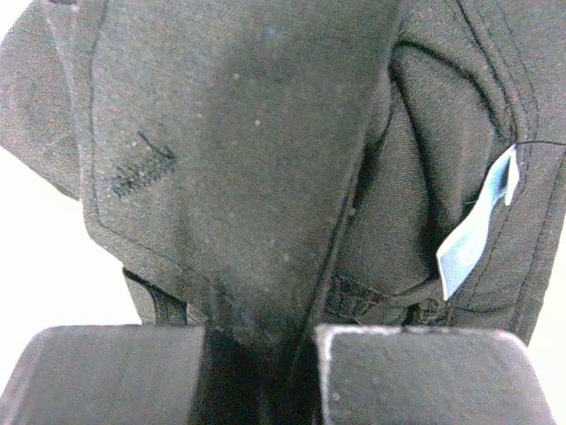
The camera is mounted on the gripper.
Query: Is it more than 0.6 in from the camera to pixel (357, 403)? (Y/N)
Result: Y
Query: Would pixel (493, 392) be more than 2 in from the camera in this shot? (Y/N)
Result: N
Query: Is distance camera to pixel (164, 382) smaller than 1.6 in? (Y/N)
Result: Y
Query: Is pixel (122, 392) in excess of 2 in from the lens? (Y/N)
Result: N
